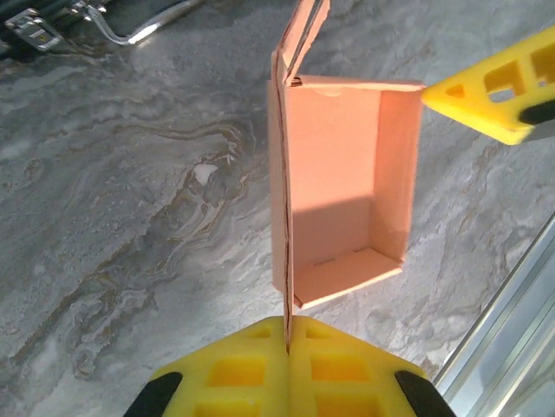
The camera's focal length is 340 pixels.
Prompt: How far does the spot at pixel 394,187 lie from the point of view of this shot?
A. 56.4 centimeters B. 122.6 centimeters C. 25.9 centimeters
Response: C

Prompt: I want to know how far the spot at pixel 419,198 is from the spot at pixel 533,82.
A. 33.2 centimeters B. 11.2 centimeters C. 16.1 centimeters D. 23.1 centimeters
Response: D

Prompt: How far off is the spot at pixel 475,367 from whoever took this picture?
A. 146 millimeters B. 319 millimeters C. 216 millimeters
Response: B

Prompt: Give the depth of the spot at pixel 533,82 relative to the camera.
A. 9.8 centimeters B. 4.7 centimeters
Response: A

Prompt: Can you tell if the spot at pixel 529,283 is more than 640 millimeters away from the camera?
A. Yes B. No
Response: B

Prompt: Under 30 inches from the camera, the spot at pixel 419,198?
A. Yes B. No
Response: A

